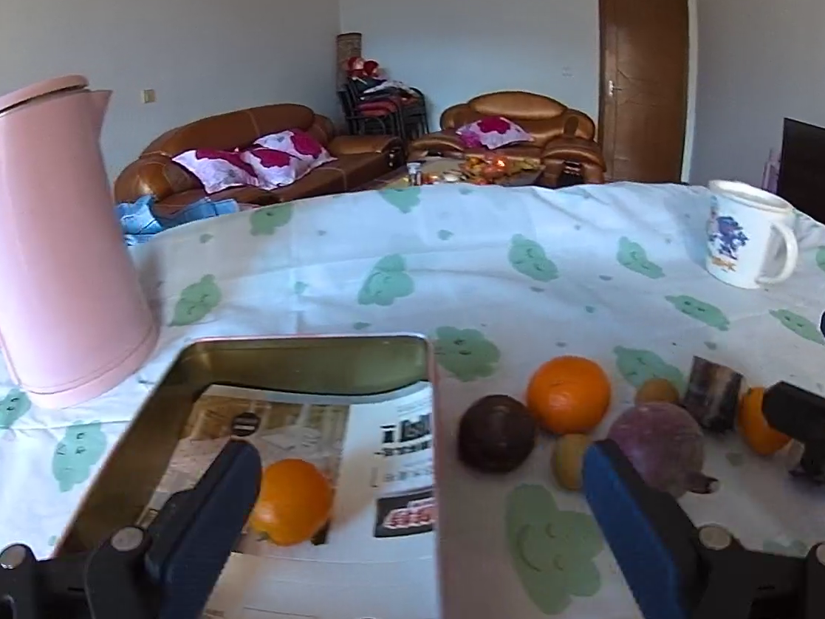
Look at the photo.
(1) From this photo, how wide is the dark fruit at (495, 439) in cm?
Solution: 3.8 centimetres.
(2) which is deeper the pink kettle at (69, 319) or the dark fruit at (495, 439)
Solution: The pink kettle.
(3) Find the distance between the pink kettle at (69, 319) and the dark fruit at (495, 439). (in cm)
Solution: 29.1 centimetres.
